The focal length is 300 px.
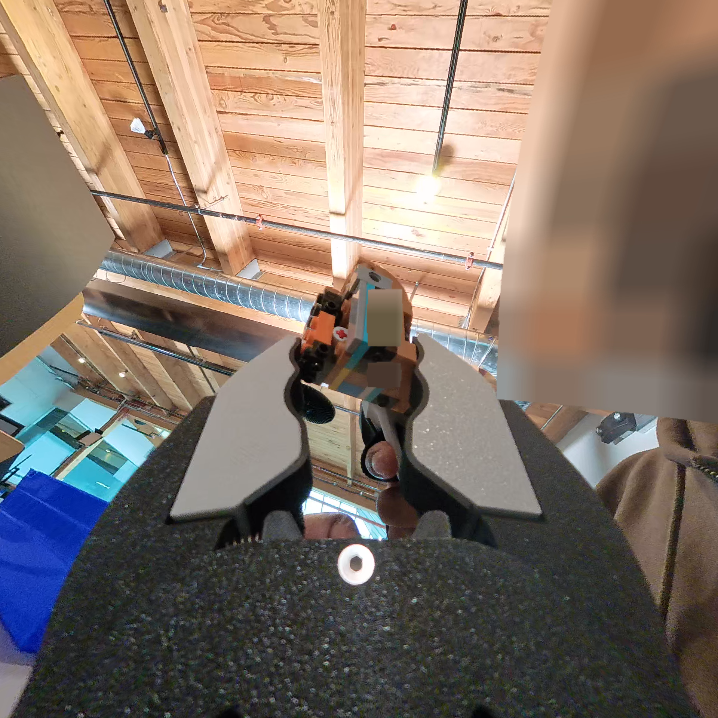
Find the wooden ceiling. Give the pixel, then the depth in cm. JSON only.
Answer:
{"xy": [270, 116], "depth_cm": 228.5}

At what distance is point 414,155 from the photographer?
2.130m

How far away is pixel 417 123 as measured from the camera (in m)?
1.999

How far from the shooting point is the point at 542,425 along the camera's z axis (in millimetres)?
3332

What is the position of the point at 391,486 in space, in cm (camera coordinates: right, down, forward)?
(2.0, 7.8, 18.3)

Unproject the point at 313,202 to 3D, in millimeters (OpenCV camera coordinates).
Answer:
(-402, -1375, 2640)

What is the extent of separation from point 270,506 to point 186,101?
3052 millimetres

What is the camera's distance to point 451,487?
0.066m

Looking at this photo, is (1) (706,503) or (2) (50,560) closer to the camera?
(1) (706,503)

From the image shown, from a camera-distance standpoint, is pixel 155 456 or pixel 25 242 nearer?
pixel 155 456

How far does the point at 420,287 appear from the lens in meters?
2.861

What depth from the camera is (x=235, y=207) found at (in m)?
2.871

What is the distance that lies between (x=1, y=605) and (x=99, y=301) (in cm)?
437.1

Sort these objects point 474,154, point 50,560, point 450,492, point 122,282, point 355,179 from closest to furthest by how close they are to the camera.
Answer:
point 450,492, point 50,560, point 474,154, point 355,179, point 122,282

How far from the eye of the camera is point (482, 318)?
8.002ft

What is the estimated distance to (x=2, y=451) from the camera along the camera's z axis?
1.501 metres

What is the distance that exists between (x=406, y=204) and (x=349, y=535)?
2621 millimetres

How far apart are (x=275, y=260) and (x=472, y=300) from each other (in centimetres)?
207.6
